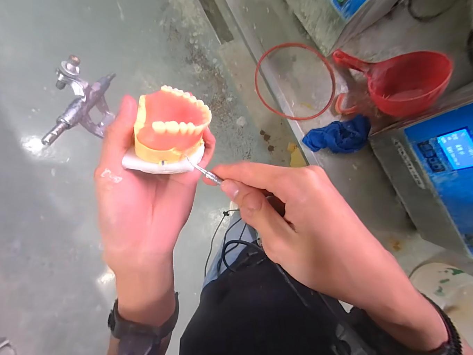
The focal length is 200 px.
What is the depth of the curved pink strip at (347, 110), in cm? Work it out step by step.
Edges: (334, 106), (356, 106)
Actual size ≈ 5.9 cm
Apparent size = 356 - 334 = 22 px
Depth = focal length * actual size / apparent size = 200 * 5.9 / 22 = 53.6 cm
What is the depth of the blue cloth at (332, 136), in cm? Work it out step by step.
Edges: (303, 143), (370, 124)
Actual size ≈ 18.9 cm
Apparent size = sqrt((370 - 303)^2 + (143 - 124)^2) = 70 px
Depth = focal length * actual size / apparent size = 200 * 18.9 / 70 = 54.0 cm
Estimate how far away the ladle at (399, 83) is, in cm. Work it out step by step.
Edges: (334, 62), (452, 62)
Actual size ≈ 29.0 cm
Apparent size = 452 - 334 = 118 px
Depth = focal length * actual size / apparent size = 200 * 29.0 / 118 = 49.2 cm
